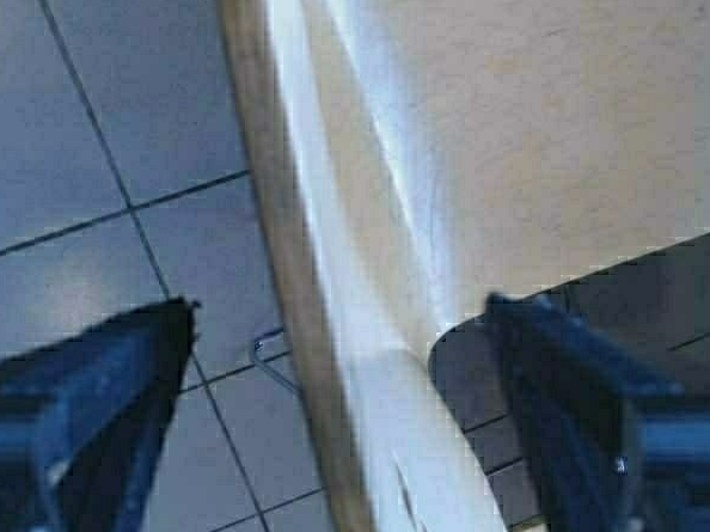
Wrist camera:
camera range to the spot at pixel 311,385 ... 5.8 in.
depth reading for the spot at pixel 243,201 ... 39.5 in.
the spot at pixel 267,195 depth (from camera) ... 5.5 in.
